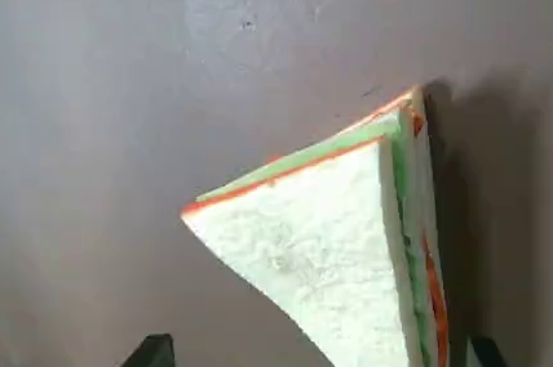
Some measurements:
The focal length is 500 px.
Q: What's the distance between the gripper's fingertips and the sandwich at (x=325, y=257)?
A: Approx. 44mm
